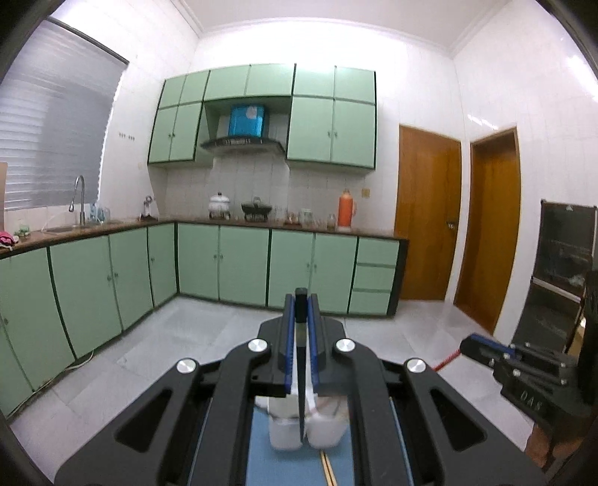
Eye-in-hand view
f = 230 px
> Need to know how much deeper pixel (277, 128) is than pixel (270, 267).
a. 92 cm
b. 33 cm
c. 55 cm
b
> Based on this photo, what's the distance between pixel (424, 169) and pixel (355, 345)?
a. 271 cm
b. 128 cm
a
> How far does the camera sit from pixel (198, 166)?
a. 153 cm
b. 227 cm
b
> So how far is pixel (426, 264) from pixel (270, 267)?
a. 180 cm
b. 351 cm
a
